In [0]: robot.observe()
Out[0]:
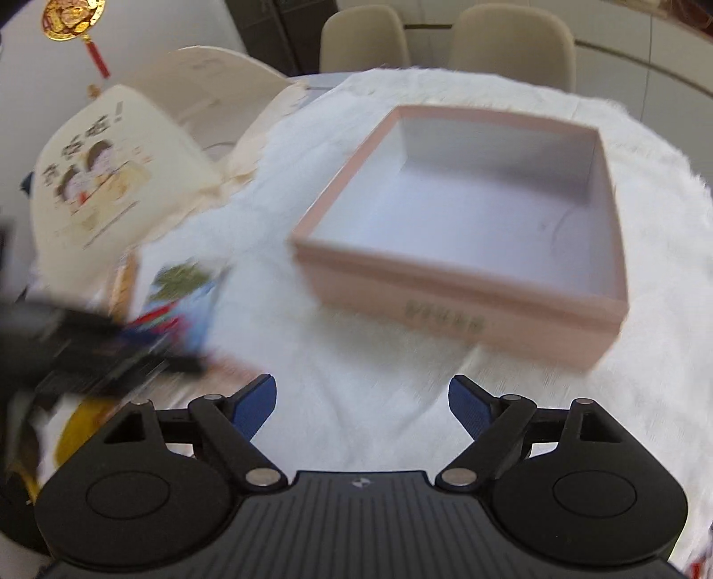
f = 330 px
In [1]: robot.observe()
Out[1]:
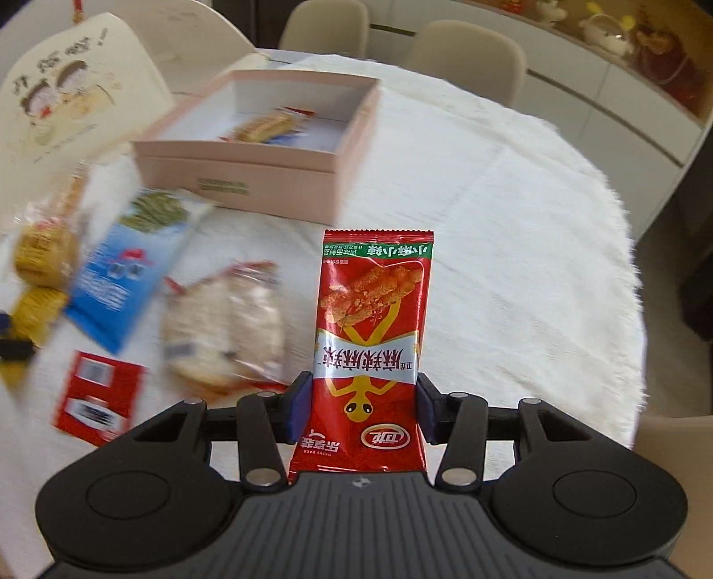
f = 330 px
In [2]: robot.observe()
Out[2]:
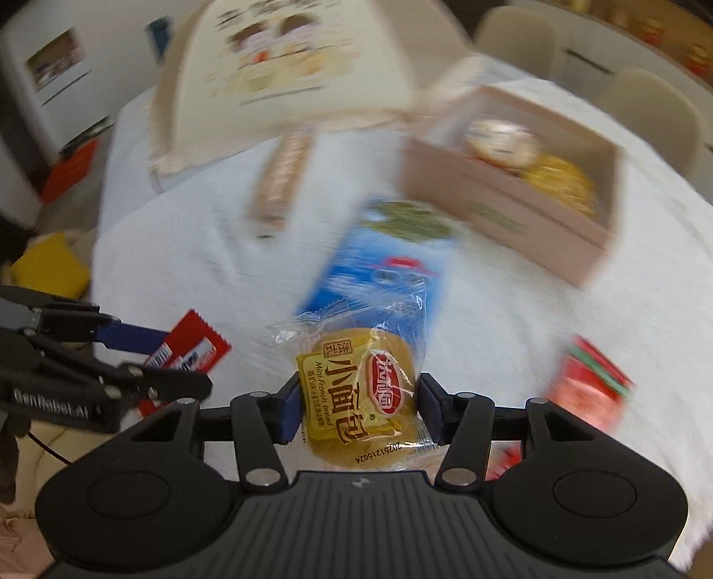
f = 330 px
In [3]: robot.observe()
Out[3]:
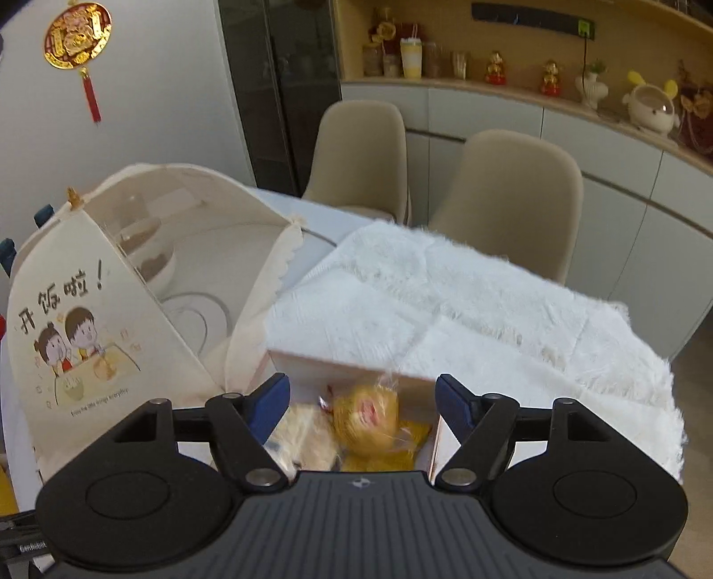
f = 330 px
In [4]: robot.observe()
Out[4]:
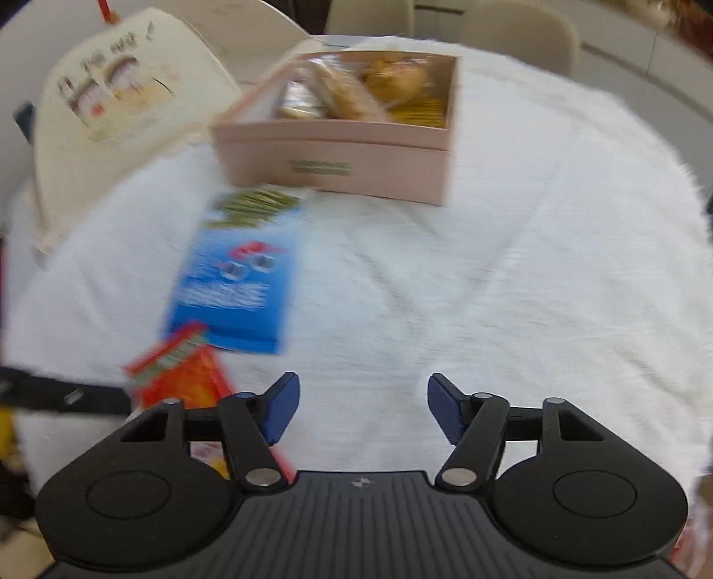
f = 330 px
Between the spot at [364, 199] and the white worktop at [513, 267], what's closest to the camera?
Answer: The white worktop at [513, 267] is nearer.
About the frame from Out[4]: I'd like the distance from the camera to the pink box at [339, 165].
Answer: 9.5 in or so.
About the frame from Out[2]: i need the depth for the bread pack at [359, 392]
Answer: 4.6 in or so.
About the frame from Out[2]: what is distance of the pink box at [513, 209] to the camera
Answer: 9.7 in.
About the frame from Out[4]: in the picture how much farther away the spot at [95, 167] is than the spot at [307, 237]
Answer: Roughly 2.9 in farther from the camera.
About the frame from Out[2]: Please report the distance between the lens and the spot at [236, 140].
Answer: About 15.6 in from the camera.
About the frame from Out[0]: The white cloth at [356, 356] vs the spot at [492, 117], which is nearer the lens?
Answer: The white cloth at [356, 356] is the nearer one.
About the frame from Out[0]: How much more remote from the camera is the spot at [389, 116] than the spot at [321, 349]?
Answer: About 2.4 in.
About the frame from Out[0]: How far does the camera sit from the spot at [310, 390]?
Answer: Roughly 8.5 in.
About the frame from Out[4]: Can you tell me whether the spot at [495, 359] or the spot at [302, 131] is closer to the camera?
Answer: It looks like the spot at [495, 359] is nearer.
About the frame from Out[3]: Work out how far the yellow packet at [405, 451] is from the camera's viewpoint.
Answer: The yellow packet at [405, 451] sits about 11.5 in away.
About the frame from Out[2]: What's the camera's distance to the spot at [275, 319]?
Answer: Depth: 9.9 in.
